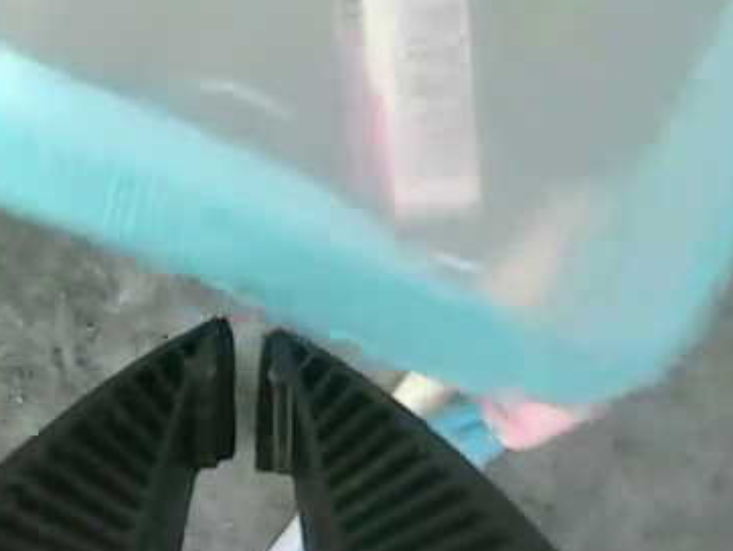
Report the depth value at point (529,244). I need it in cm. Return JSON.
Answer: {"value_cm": 22.0}
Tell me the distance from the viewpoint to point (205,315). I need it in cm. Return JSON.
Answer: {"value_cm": 22.6}
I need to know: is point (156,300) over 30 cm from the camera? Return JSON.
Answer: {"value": false}
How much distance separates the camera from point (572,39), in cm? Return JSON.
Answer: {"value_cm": 20.4}
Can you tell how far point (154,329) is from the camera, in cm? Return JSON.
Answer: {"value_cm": 22.6}
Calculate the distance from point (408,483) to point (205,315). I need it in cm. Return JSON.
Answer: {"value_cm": 12.9}
